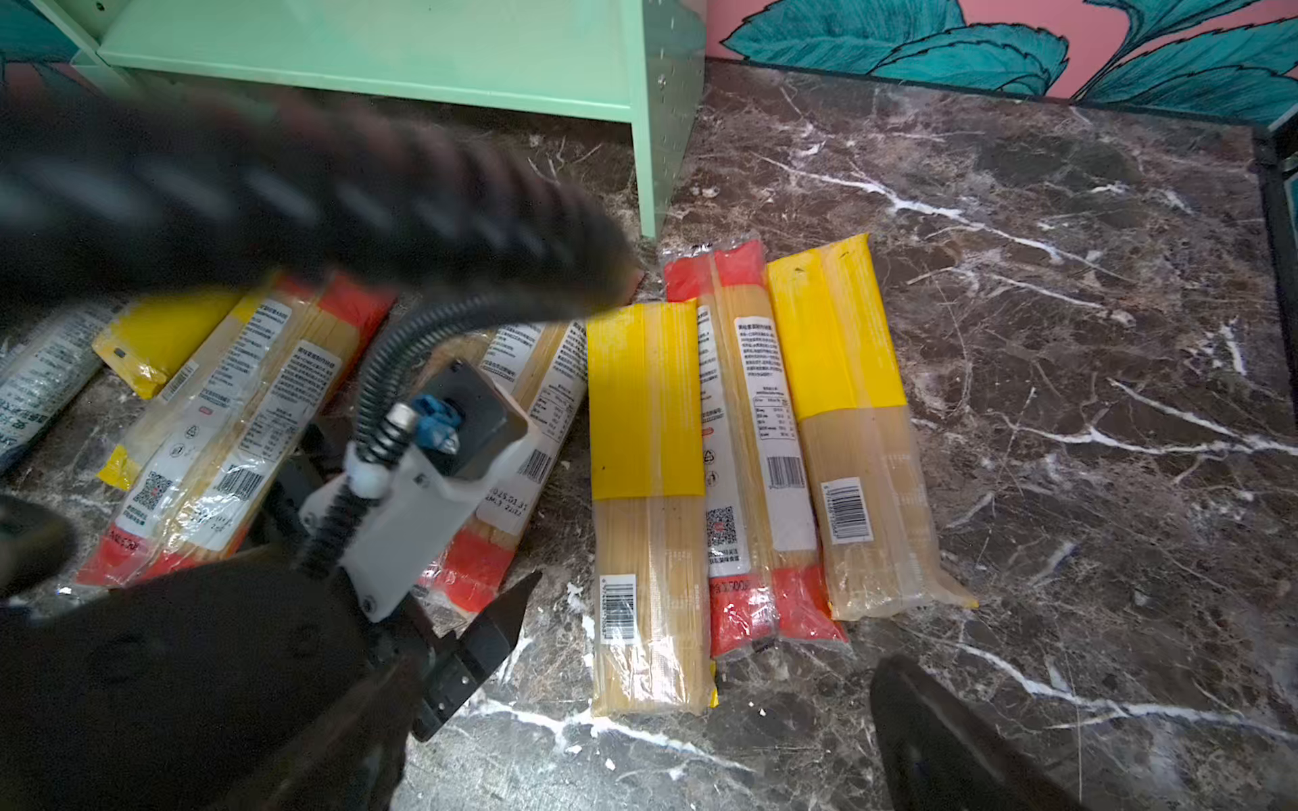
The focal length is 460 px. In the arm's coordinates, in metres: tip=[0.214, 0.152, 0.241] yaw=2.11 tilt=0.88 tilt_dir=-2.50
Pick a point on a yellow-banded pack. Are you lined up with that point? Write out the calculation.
Yellow-banded pack: pixel (646, 457)
Going straight down, the gripper lands at: (677, 646)
Gap right in the image ~ -0.018 m
Gap up in the image ~ 0.111 m
Image right, in the arm's axes = (cos(yaw), sin(yaw)) = (cos(2.11), sin(2.11)) = (-0.513, 0.858)
Image up, in the arm's axes = (-sin(yaw), cos(yaw)) = (-0.858, -0.513)
Move = gap right * image right + gap up * image up = -0.018 * (-0.513, 0.858) + 0.111 * (-0.858, -0.513) = (-0.086, -0.072) m
New position = tip + move = (0.214, 0.152) + (-0.086, -0.072) = (0.128, 0.080) m
Distance to move = sqrt((-0.086)**2 + (-0.072)**2) = 0.112 m
Lined up (within 0.02 m)? 0.112 >= 0.02, so no
